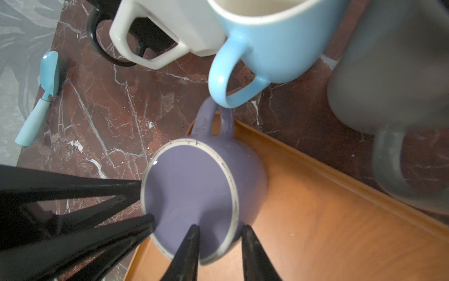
**Answer with one object name: which is closer to the gripper's fingertips, the lilac mug near 204,187 or the blue mug near 279,33?**
the lilac mug

**If you had to move the orange tray near 332,230 by hand to line it up with the gripper, which sideways direction in the image would you move it?**
left

**From the camera's point of view, does the orange tray near 332,230 need to move closer or farther to get to the blue mug near 279,33?**
closer

